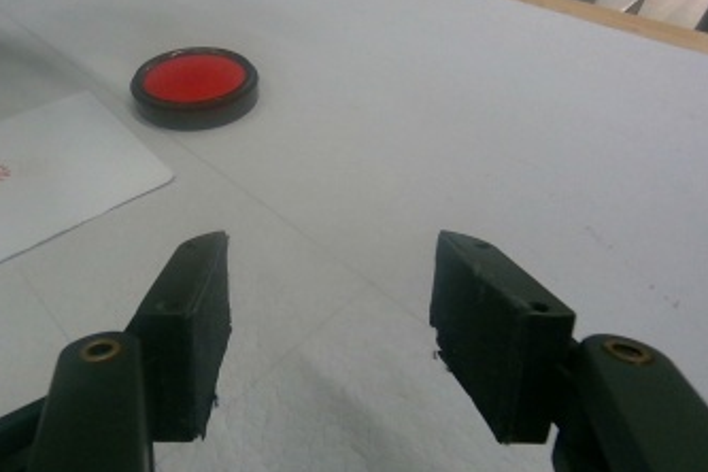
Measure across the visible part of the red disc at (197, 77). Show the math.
True size ≈ 5.5 cm
Endpoints: (145, 77), (245, 77)
Size in the image = 245 − 145 = 100 px
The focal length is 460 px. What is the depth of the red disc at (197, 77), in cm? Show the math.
Depth = focal length × true size ÷ size in the image = 460 × 5.5 ÷ 100 = 25.3 cm
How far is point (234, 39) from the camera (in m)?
0.312
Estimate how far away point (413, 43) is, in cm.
30.4
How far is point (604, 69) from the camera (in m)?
0.278
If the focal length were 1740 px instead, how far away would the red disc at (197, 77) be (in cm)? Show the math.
Depth = focal length × true size ÷ size in the image = 1740 × 5.5 ÷ 100 = 95.7 cm
